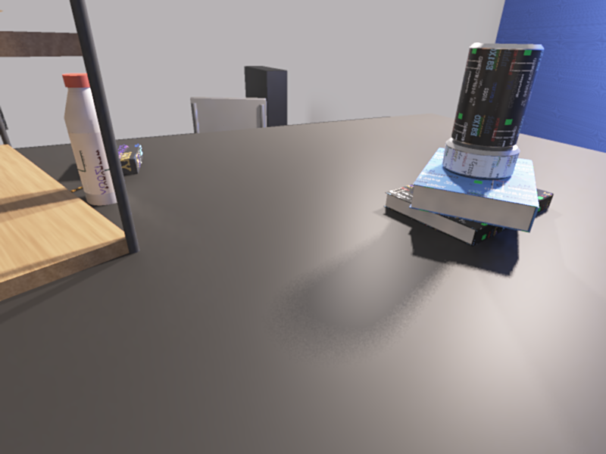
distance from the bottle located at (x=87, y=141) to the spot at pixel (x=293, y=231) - 26.8 cm
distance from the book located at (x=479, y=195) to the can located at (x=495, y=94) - 11.1 cm
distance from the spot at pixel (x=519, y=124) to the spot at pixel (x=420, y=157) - 28.5 cm
